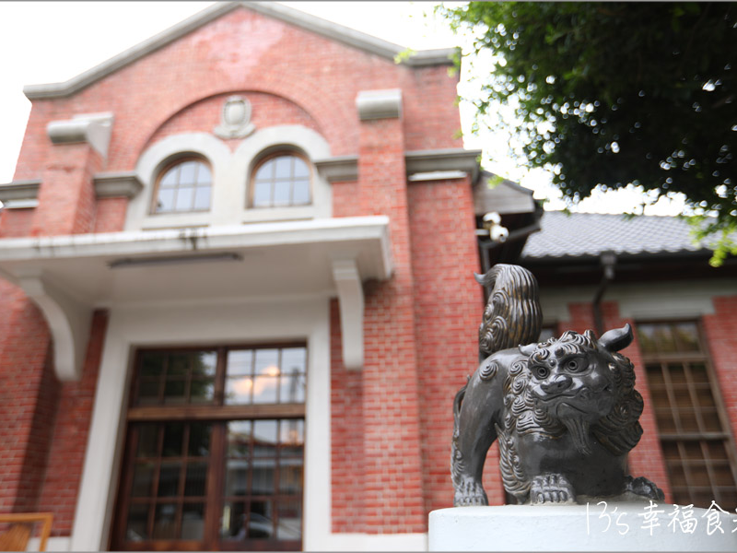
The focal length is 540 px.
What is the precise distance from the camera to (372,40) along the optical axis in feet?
26.7

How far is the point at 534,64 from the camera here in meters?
5.69

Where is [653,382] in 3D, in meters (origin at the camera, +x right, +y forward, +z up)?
(4.44, 8.49, -1.64)

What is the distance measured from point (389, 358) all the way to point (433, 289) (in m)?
1.12

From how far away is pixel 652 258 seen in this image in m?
8.46

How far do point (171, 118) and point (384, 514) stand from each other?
6.44m

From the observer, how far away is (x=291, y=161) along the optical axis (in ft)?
26.0

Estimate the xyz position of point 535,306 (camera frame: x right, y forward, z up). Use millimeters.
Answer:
(867, 2812, -155)

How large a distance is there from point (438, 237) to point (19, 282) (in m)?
5.04

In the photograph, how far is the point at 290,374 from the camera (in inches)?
267

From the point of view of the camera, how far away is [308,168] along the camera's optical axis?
25.7ft

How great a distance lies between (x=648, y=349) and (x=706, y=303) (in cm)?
120

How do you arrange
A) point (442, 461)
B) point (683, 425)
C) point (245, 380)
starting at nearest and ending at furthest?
point (442, 461), point (245, 380), point (683, 425)

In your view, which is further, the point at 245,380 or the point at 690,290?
the point at 690,290

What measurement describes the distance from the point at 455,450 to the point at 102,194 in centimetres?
691

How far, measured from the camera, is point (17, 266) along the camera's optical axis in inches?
235

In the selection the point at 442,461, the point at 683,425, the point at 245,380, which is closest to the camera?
the point at 442,461

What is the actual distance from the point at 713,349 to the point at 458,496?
7543mm

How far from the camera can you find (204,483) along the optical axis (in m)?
6.36

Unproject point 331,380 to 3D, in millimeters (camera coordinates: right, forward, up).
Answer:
(-449, 6430, -1240)

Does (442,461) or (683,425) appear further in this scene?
(683,425)

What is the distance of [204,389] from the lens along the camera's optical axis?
6.88m
